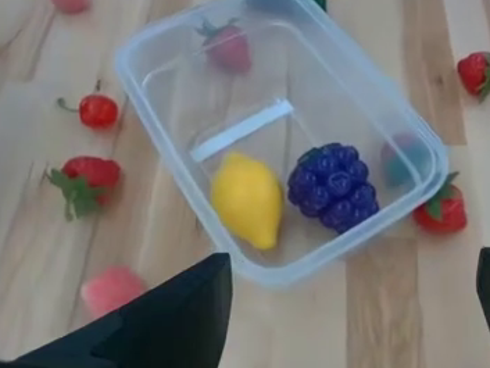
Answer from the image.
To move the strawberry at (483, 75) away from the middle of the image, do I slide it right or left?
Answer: Right
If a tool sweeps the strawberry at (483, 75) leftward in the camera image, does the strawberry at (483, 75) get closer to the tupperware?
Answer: Yes
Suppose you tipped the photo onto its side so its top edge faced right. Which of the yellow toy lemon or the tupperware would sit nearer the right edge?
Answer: The tupperware
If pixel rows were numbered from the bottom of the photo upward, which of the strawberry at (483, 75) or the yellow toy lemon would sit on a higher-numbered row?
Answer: The strawberry
